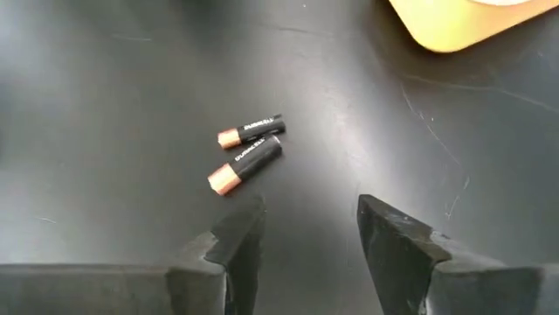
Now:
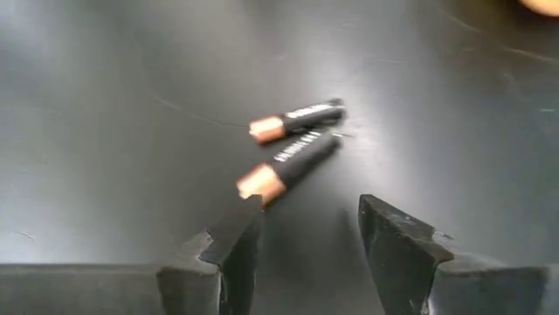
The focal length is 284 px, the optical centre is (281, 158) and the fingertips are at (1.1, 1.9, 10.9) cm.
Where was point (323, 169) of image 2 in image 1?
[271, 166]
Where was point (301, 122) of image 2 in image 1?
[254, 132]
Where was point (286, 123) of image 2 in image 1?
[242, 133]
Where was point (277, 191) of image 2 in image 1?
[236, 183]
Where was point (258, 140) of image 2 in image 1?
[224, 146]
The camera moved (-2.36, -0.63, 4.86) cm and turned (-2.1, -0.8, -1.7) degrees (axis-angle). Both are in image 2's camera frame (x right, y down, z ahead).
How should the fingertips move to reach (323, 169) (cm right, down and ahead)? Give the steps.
Same point in image 1: (271, 166)
Lens distortion: small
Corrected for the turn = (271, 166) rotated by (2.1, 0.8, 1.7) degrees = (275, 155)
Shift in x = 275 - 323 = -48 px
Pixels from centre = 275 - 281 = -6 px
Depth = (focal length * move right - pixels from centre * move ahead) / shift = (284 * (-2.36) - (-6) * 4.86) / (-48) = (-670.24 - (-29.16)) / (-48) = -641.08 / (-48) = 13.4 cm
Right of the camera = (x - centre x) * depth / focal length = (323 - 281) * 13.4 / 284 = 2.0 cm
Down from the camera = (y - centre y) * depth / focal length = (169 - 158) * 13.4 / 284 = 0.5 cm
Offset = (right, down, depth) - fingertips = (2.0, 0.5, 13.4) - (1.1, 1.9, 10.9) = (0.9, -1.4, 2.5) cm
Between the fingers? no
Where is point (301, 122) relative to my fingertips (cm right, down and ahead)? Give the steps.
Same point in image 1: (254, 132)
Lens distortion: small
Corrected for the turn = (254, 132) rotated by (2.1, 0.8, 1.7) degrees = (259, 121)
Shift in x = 259 - 301 = -42 px
Pixels from centre = 259 - 281 = -22 px
Depth = (focal length * move right - pixels from centre * move ahead) / shift = (284 * (-2.36) - (-22) * 4.86) / (-42) = (-670.24 - (-106.92)) / (-42) = -563.32 / (-42) = 13.4 cm
Right of the camera = (x - centre x) * depth / focal length = (301 - 281) * 13.4 / 284 = 0.9 cm
Down from the camera = (y - centre y) * depth / focal length = (122 - 158) * 13.4 / 284 = -1.7 cm
Offset = (right, down, depth) - fingertips = (0.9, -1.7, 13.4) - (1.1, 1.9, 10.9) = (-0.2, -3.6, 2.5) cm
Between the fingers? no
